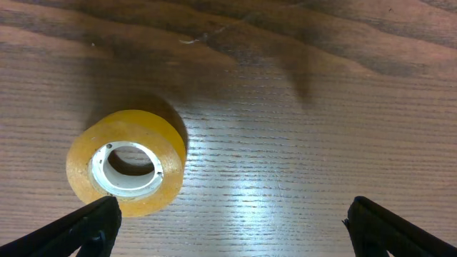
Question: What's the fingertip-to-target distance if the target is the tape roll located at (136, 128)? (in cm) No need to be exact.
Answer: 5 cm.

